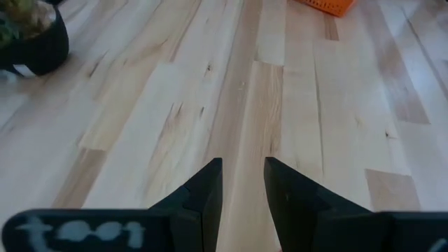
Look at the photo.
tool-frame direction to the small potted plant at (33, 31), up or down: Up.
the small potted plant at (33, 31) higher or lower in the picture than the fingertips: Higher.
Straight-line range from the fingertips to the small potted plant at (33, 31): 300 mm.
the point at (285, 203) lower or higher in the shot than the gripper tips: Lower.
